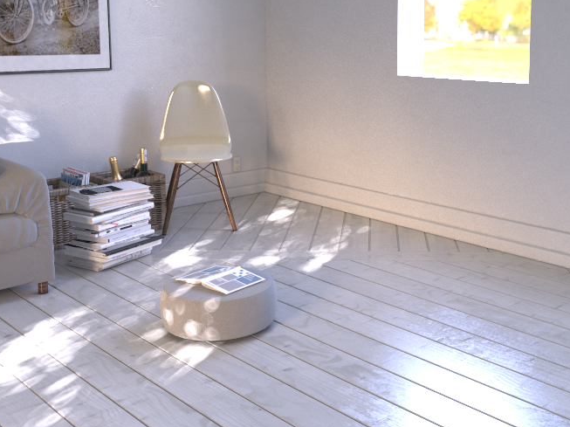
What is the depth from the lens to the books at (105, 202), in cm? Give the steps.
Opposite edges: (68, 200), (152, 200)
Physical size across the view: about 35.5 cm
Size in pixels = 152 - 68 = 84 px
Focal length: about 770 px
Depth = focal length * physical size / size in pixels = 770 * 35.5 / 84 = 325.4 cm
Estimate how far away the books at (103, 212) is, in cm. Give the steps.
Opposite edges: (66, 210), (151, 206)
Physical size across the view: about 35.8 cm
Size in pixels = sqrt((151 - 66)^2 + (210 - 206)^2) = 85 px
Depth = focal length * physical size / size in pixels = 770 * 35.8 / 85 = 324.3 cm
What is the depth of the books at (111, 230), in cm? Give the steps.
Opposite edges: (70, 231), (151, 228)
Physical size across the view: about 34.1 cm
Size in pixels = sqrt((151 - 70)^2 + (231 - 228)^2) = 81 px
Depth = focal length * physical size / size in pixels = 770 * 34.1 / 81 = 324.2 cm
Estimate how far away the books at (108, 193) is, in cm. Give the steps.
Opposite edges: (69, 198), (146, 185)
Physical size across the view: about 33.0 cm
Size in pixels = sqrt((146 - 69)^2 + (198 - 185)^2) = 78 px
Depth = focal length * physical size / size in pixels = 770 * 33.0 / 78 = 325.8 cm
